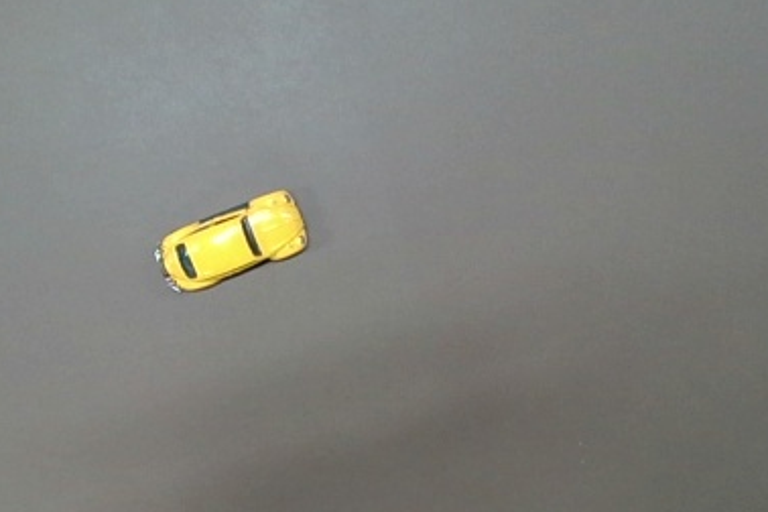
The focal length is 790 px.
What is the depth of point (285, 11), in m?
0.55
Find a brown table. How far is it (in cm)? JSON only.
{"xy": [628, 151], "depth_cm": 57.4}
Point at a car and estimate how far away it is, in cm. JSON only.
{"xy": [232, 240], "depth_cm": 55.5}
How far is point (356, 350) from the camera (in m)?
0.60
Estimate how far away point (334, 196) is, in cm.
58.0
